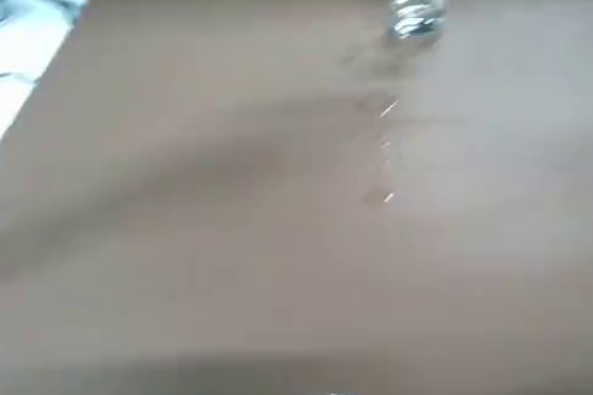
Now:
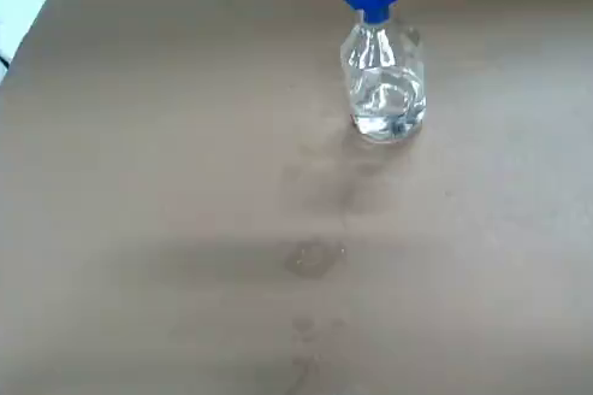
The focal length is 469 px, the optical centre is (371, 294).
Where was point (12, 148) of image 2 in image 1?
[99, 54]
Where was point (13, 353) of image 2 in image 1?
[132, 171]
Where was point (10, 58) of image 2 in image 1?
[80, 4]
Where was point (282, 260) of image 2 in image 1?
[352, 105]
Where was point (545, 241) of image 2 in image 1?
[544, 86]
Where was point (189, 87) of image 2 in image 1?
[250, 15]
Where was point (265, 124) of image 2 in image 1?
[320, 34]
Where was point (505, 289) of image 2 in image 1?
[522, 110]
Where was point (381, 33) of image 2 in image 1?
out of view
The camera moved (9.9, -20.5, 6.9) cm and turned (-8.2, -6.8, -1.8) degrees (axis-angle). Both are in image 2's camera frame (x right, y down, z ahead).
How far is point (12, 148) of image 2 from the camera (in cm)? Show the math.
In image 1: (99, 54)
Lens distortion: small
Corrected for the turn = (99, 54) rotated by (8.2, 6.8, 1.8) degrees = (158, -28)
Shift in y = -28 - 148 = -176 px
Pixels from centre = -28 - 294 = -322 px
Depth = (focal length × move down - pixels from centre × move ahead) / shift = (469 × (-20.5) - (-322) × 6.9) / (-176) = (-9614.5 - (-2221.8)) / (-176) = -7392.7 / (-176) = 42.0 cm
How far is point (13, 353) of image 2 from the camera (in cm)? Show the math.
In image 1: (132, 171)
Lens distortion: small
Corrected for the turn = (132, 171) rotated by (8.2, 6.8, 1.8) degrees = (194, 98)
Shift in y = 98 - 353 = -255 px
Pixels from centre = 98 - 294 = -196 px
Depth = (focal length × move down - pixels from centre × move ahead) / shift = (469 × (-20.5) - (-196) × 6.9) / (-255) = (-9614.5 - (-1352.4)) / (-255) = -8262.1 / (-255) = 32.4 cm
